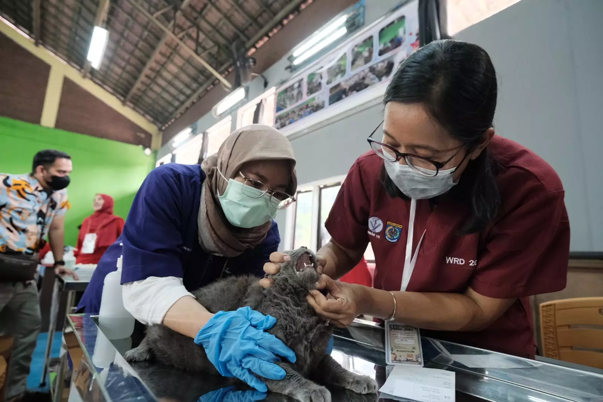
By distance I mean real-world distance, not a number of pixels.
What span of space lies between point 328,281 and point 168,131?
401 inches

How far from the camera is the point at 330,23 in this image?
13.8 feet

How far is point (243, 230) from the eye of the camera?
1.39 metres

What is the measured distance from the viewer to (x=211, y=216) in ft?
4.12

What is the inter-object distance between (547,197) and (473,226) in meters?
0.23

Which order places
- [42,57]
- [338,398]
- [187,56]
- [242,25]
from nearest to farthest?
[338,398] → [242,25] → [187,56] → [42,57]

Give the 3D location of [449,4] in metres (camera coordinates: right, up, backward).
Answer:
(1.33, 1.76, -2.89)

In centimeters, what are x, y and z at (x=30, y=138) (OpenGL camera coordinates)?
(-662, 152, -786)

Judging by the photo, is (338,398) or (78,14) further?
(78,14)

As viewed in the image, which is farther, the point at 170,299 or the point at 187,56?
the point at 187,56

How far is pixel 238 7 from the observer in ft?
18.2

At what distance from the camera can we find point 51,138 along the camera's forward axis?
8156 mm

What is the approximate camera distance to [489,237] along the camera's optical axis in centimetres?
110

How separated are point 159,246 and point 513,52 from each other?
2752 mm

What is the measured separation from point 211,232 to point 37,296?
8.04 ft

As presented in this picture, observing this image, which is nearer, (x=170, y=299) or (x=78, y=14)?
(x=170, y=299)

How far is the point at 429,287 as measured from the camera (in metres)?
1.16

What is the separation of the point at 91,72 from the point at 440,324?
427 inches

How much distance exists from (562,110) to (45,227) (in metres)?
4.09

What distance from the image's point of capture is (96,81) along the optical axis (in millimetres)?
9258

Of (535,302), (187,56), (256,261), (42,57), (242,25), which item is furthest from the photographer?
(42,57)

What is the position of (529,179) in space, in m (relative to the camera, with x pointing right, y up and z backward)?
(0.74, 0.07, -1.04)

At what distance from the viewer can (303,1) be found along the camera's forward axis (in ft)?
16.1
